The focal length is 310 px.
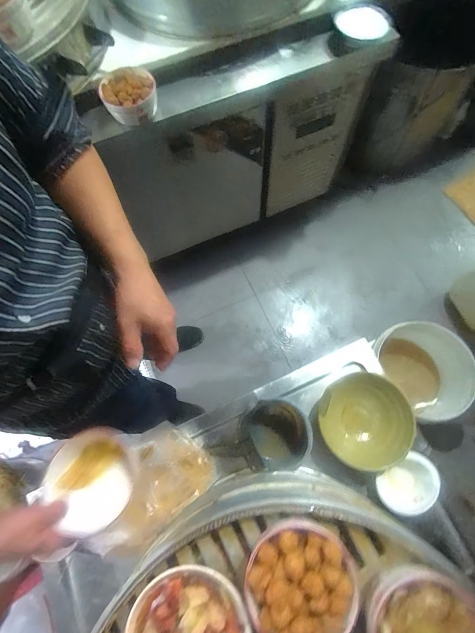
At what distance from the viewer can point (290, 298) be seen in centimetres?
148.3

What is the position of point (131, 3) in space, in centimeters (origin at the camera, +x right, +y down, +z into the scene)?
(-26.7, -78.7, 76.6)

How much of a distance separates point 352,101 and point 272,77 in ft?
1.041

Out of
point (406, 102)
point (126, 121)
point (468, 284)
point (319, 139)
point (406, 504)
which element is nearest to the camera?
point (406, 504)

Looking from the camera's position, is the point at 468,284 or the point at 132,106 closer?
the point at 132,106

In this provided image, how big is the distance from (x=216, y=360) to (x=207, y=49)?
3.582 feet

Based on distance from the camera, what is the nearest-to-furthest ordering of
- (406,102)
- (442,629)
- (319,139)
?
(442,629), (319,139), (406,102)

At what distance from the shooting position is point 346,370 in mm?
761

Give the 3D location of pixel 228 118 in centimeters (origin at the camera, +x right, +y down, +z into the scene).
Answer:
(-2.5, -56.4, 87.0)

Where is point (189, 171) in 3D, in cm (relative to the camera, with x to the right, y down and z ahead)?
(-15.6, -47.3, 99.5)

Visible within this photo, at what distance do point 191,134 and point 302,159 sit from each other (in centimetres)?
47.2

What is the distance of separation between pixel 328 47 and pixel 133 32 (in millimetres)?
525

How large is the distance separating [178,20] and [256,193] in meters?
0.563

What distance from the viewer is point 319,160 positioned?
1186mm

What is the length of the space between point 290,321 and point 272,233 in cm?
43.8

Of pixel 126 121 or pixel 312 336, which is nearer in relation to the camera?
pixel 126 121

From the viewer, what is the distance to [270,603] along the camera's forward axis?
34.1 centimetres

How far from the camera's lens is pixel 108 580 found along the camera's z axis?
2.128 feet

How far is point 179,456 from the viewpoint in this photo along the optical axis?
0.650m

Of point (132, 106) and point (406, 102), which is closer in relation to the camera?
point (132, 106)

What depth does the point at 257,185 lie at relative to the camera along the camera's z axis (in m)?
1.174

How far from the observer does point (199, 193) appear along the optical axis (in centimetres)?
108.8

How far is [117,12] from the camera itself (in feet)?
2.617
